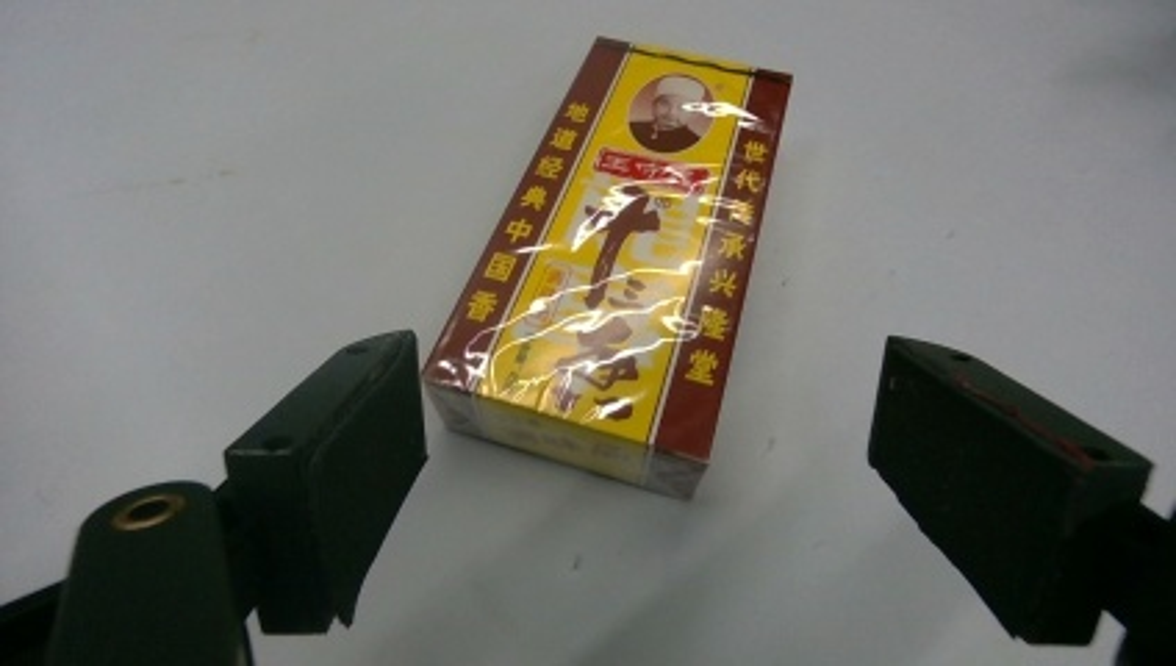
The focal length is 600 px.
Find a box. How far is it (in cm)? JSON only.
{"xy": [578, 367], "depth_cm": 12.0}
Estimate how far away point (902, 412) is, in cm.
8.7
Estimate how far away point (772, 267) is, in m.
0.164
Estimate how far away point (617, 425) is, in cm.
11.4
